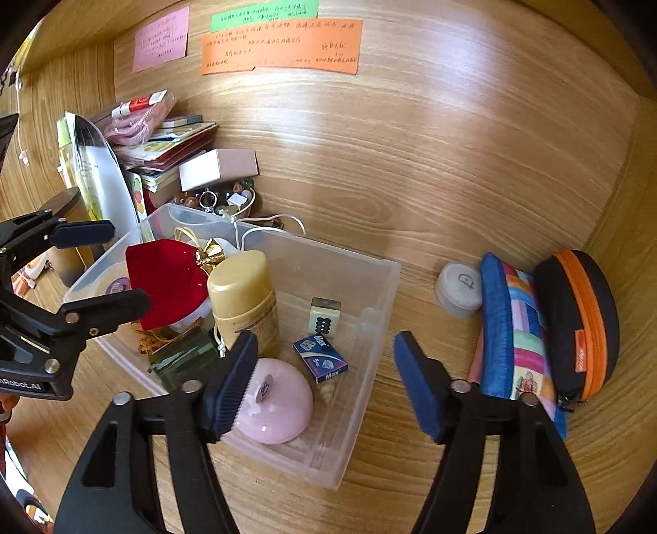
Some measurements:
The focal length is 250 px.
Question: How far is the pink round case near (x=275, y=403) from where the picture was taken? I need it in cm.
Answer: 13.9

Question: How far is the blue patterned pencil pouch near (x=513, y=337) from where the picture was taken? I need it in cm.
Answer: 16.4

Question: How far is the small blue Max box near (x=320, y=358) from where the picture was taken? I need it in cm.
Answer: 18.8

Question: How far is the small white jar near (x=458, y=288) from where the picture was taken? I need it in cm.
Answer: 25.3

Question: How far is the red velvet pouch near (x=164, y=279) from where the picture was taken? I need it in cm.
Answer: 16.4

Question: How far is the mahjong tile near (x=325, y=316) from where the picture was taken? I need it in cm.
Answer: 20.4

